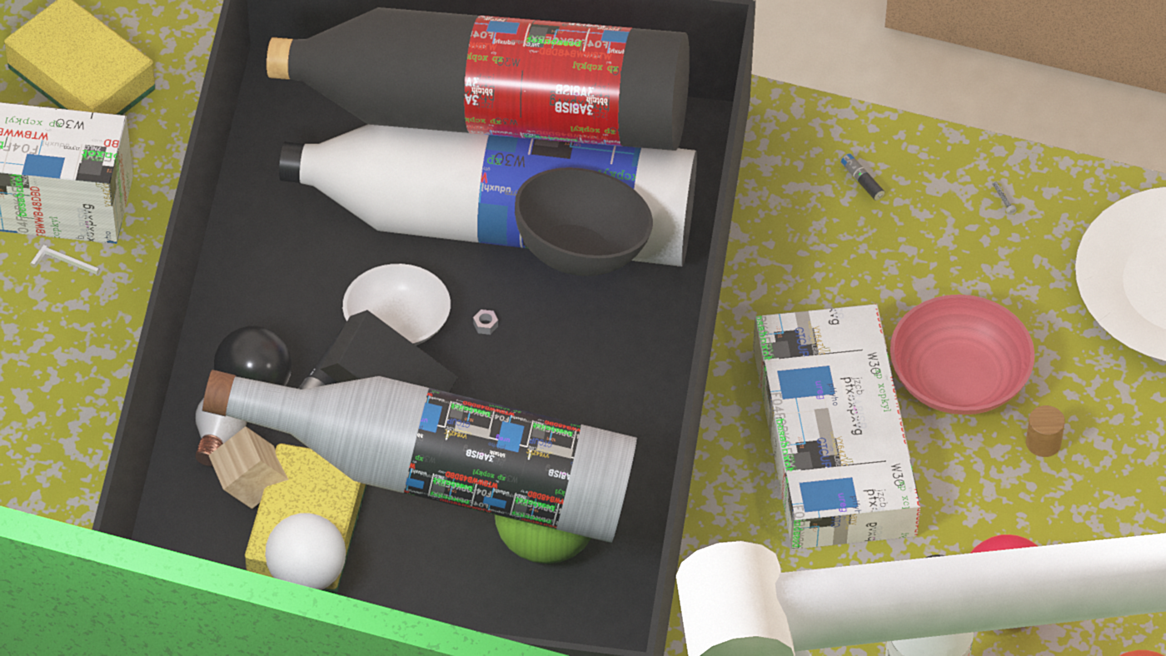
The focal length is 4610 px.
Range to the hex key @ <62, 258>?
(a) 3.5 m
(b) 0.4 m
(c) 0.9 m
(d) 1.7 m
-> (a) 3.5 m
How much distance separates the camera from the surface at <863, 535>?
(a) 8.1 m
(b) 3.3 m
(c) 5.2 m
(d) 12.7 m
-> (b) 3.3 m
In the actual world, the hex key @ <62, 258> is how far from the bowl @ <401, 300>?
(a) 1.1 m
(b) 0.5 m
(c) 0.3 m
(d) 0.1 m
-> (c) 0.3 m
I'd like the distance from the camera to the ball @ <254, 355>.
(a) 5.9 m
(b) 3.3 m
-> (b) 3.3 m
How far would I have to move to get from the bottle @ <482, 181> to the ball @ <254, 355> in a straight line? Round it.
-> 0.2 m
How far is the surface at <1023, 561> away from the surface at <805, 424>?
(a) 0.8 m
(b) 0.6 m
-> (b) 0.6 m
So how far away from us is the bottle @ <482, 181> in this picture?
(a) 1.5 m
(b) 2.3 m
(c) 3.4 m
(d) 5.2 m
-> (c) 3.4 m
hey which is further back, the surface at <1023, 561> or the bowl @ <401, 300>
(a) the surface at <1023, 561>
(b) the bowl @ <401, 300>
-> (b) the bowl @ <401, 300>
